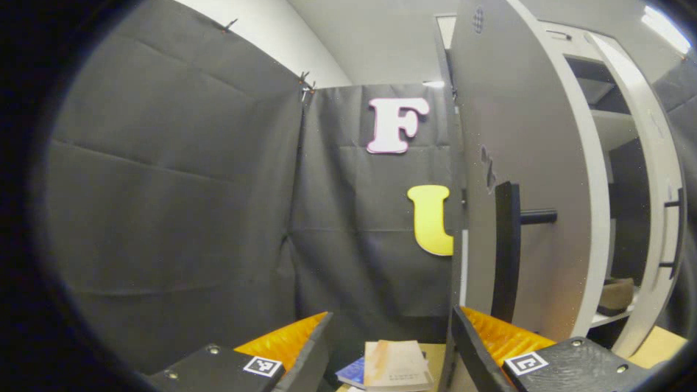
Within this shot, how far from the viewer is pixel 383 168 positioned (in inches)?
38.53

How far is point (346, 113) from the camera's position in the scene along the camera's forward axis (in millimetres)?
1130

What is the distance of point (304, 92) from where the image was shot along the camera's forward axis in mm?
1273

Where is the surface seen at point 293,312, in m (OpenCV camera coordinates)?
(-0.264, 0.576, 0.905)

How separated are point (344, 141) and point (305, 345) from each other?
1.050 m

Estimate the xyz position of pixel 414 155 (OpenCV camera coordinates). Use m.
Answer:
(0.274, -0.198, 0.953)

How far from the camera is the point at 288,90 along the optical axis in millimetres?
1173

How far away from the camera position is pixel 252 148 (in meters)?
0.901

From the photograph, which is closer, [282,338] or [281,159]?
[282,338]

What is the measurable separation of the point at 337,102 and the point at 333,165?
0.428 m

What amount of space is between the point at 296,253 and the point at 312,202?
0.265 m

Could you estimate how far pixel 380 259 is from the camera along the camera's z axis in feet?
2.923

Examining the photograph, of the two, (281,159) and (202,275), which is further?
(281,159)

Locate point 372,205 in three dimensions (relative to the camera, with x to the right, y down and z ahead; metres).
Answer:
(0.097, 0.042, 0.945)

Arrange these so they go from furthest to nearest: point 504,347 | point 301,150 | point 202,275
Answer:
1. point 301,150
2. point 202,275
3. point 504,347

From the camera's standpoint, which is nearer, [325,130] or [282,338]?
[282,338]

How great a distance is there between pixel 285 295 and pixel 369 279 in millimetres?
372

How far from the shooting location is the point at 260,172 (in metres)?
0.923

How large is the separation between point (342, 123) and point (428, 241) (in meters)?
0.743

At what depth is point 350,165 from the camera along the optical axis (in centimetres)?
102.6

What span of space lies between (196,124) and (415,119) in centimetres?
90.5

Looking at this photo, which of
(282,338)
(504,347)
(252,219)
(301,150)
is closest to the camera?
(504,347)

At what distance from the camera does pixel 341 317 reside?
89.4 centimetres
